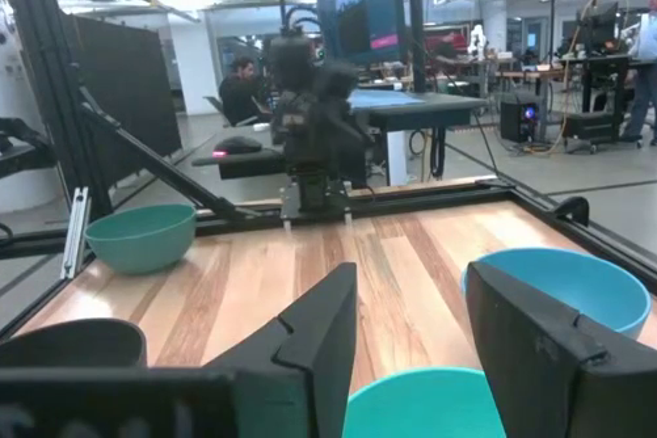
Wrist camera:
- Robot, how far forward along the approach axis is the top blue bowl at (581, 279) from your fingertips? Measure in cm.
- 26.2 cm
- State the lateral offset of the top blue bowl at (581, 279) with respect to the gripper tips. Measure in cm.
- 19.2 cm right
